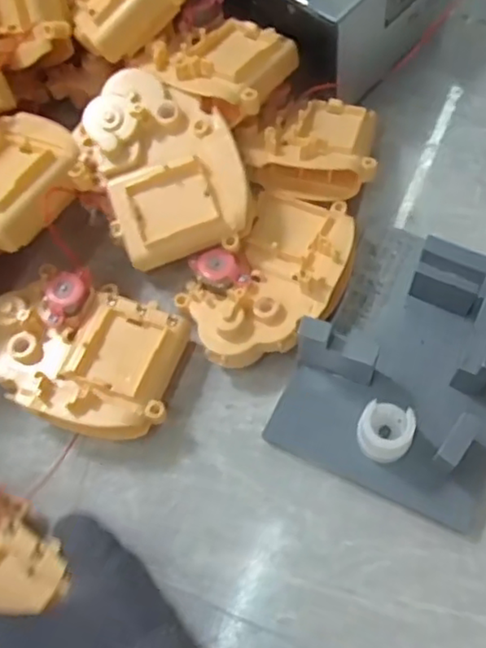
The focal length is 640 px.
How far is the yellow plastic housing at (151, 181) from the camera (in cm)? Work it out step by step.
Endpoints: (106, 81), (217, 245)
Real size ≈ 10.2 cm
Apparent size = √((217 − 106)² + (245 − 81)²) = 198 px
Depth = focal length × real size / apparent size = 640 × 10.2 / 198 = 33.0 cm
